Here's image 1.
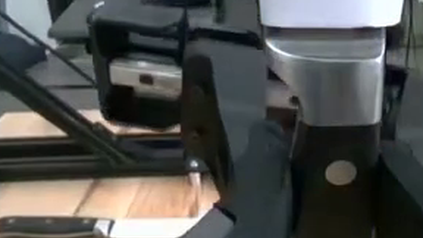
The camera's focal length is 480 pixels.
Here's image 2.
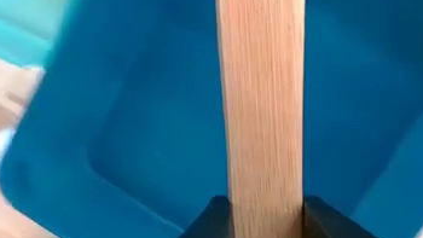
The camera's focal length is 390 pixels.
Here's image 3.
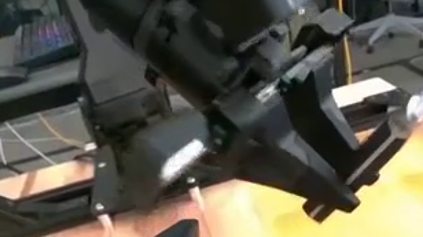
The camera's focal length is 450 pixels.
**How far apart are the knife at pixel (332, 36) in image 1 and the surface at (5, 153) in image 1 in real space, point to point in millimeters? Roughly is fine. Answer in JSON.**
{"value_mm": 615}

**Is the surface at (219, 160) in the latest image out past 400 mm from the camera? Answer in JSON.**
{"value": false}

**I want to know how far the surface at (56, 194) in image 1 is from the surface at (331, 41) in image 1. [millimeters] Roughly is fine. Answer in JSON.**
{"value_mm": 532}

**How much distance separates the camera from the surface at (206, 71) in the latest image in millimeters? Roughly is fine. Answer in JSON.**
{"value_mm": 241}

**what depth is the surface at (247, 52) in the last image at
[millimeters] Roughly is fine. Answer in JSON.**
{"value_mm": 244}

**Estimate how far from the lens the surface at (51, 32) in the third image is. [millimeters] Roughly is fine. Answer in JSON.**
{"value_mm": 1244}

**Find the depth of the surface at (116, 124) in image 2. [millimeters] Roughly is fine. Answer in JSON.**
{"value_mm": 253}

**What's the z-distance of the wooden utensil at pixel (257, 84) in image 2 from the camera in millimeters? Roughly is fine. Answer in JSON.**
{"value_mm": 90}

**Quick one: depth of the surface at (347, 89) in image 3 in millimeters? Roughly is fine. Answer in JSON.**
{"value_mm": 734}

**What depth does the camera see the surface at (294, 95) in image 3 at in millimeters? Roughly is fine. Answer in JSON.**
{"value_mm": 265}

